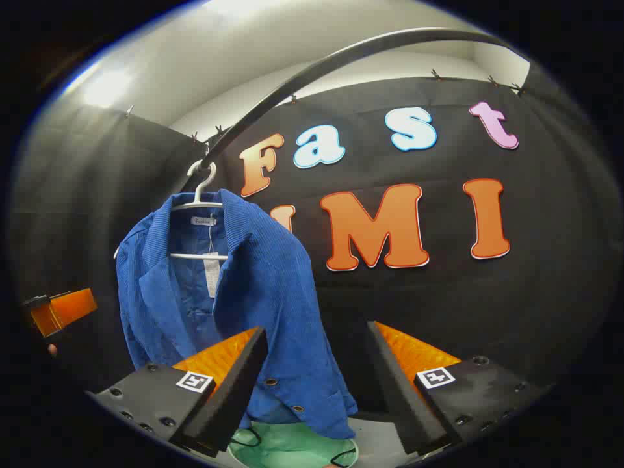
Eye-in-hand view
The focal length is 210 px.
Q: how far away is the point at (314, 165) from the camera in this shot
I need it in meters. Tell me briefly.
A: The point at (314, 165) appears at a camera distance of 0.796 m.
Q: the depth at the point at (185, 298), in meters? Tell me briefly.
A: In this image, the depth of the point at (185, 298) is roughly 0.328 m.
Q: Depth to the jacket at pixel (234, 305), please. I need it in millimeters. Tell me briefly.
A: From where the picture was taken, the jacket at pixel (234, 305) is about 285 mm away.
